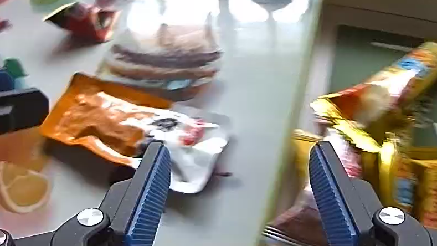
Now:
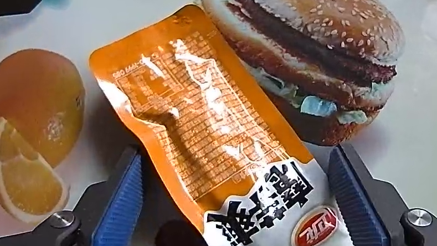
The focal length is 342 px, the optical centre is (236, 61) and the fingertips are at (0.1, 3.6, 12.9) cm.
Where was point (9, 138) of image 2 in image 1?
[8, 170]
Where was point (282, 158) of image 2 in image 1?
[161, 109]
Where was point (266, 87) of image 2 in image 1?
[147, 87]
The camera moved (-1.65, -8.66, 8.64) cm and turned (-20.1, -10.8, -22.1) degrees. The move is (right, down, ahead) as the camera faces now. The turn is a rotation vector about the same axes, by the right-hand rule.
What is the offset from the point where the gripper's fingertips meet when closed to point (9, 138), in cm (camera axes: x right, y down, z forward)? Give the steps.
Same point in image 1: (8, 170)
Lens distortion: large, but it mostly cancels out here
Corrected for the turn = (8, 170) rotated by (20.1, 10.8, 22.1) degrees = (92, -27)
Disparity in y = -27 - 138 = -165 px
Pixels from centre = -27 - 61 = -88 px
Depth = (focal length × move down - pixels from centre × move ahead) / disparity = (342 × (-8.66) - (-88) × 8.64) / (-165) = (-2961.72 - (-760.32)) / (-165) = -2201.4 / (-165) = 13.3 cm
Right of the camera ≈ -10.7 cm
Down from the camera ≈ 3.6 cm
From the fingertips = (right, down, depth) - fingertips = (-10.7, 3.6, 13.3) - (0.1, 3.6, 12.9) = (-10.8, 0.0, 0.4) cm
Is that point where the fingertips would close? no
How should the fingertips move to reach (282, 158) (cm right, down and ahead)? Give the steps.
Same point in image 1: (161, 109)
Lens distortion: small
Corrected for the turn = (161, 109) rotated by (20.1, 10.8, 22.1) degrees = (235, -29)
Disparity in y = -29 - 158 = -187 px
Pixels from centre = -29 - 61 = -90 px
Depth = (focal length × move down - pixels from centre × move ahead) / disparity = (342 × (-8.66) - (-90) × 8.64) / (-187) = (-2961.72 - (-777.6)) / (-187) = -2184.12 / (-187) = 11.7 cm
Right of the camera = (x - centre x) × depth / focal length = (282 - 236) × 11.7 / 342 = 1.6 cm
Down from the camera = (y - centre y) × depth / focal length = (158 - 61) × 11.7 / 342 = 3.3 cm
From the fingertips = (right, down, depth) - fingertips = (1.6, 3.3, 11.7) - (0.1, 3.6, 12.9) = (1.5, -0.3, -1.2) cm
Is that point where the fingertips would close? yes
